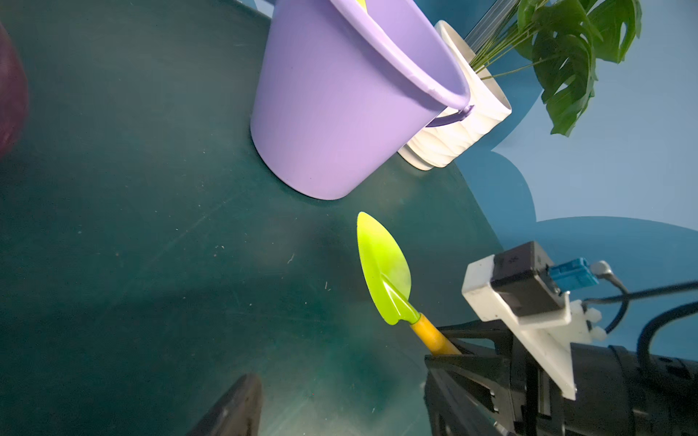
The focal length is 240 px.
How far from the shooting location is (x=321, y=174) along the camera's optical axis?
26.5 centimetres

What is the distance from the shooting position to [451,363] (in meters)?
0.20

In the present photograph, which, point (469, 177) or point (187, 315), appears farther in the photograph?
point (469, 177)

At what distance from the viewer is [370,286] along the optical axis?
8.46 inches

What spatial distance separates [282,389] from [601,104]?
70.7 centimetres

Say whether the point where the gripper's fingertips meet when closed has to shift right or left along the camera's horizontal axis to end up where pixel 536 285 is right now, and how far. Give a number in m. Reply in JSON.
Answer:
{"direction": "right", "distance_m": 0.102}

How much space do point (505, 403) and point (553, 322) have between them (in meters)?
0.08

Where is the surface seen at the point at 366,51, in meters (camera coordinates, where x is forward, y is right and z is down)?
(0.163, 0.015, -0.113)

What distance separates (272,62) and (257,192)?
113 millimetres

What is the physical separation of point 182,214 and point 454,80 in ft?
0.94

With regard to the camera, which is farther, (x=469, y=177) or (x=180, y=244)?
(x=469, y=177)

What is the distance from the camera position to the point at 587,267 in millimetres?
128

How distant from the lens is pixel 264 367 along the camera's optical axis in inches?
7.64

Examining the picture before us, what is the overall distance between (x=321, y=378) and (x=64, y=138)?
10.62 inches

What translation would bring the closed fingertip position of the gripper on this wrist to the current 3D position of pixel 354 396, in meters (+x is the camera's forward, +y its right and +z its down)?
(0.131, 0.009, 0.092)

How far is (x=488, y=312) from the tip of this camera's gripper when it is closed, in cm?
10.5

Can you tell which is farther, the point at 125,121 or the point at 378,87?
the point at 125,121

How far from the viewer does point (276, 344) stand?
20.6cm

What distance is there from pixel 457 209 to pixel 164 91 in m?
0.52

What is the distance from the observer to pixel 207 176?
234 mm

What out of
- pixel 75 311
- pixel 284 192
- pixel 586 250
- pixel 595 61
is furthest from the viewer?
pixel 586 250

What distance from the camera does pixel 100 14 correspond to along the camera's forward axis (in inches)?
9.64

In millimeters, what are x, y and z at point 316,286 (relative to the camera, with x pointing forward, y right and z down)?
(251, -30, 52)

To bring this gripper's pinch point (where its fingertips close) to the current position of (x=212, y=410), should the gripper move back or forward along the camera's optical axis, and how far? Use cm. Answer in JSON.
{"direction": "back", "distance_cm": 2.5}

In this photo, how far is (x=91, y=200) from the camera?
0.582ft

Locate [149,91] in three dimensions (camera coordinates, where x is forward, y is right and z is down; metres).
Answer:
(0.238, -0.191, -0.129)

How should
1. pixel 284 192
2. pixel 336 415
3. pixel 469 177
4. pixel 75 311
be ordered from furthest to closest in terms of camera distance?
pixel 469 177 > pixel 284 192 > pixel 336 415 > pixel 75 311
